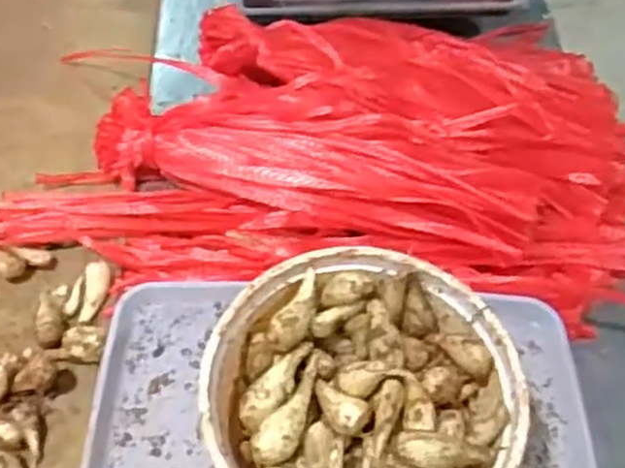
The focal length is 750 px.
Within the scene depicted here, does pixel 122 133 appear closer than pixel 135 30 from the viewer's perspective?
Yes

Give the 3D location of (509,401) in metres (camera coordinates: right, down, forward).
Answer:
(0.105, 0.089, 0.399)

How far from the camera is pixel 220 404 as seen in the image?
0.40m

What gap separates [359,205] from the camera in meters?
0.66

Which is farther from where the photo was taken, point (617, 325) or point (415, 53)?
point (415, 53)

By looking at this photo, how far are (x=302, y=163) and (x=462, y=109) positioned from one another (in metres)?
0.17

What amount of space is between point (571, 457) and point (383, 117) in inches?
13.21

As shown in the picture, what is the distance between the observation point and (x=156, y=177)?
0.70 metres

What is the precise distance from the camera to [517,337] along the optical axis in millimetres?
527

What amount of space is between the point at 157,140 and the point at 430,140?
25.1 centimetres

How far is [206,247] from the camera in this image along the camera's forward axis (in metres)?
0.65

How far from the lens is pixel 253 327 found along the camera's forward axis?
43.3 centimetres

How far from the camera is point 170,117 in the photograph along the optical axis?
0.68 metres

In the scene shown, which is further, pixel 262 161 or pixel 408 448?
pixel 262 161

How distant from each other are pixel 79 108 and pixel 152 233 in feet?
0.65

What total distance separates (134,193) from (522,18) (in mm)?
498

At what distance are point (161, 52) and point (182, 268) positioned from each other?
29.4cm

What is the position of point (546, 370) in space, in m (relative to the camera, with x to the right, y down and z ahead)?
(0.157, 0.092, 0.505)

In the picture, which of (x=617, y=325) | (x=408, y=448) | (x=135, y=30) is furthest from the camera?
(x=135, y=30)

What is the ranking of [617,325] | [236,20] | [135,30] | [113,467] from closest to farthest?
[113,467] < [617,325] < [236,20] < [135,30]

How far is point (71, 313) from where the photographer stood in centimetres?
60.4

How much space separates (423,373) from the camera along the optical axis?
41.9cm

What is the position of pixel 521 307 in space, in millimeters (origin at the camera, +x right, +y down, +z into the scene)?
(148, 52, 534)
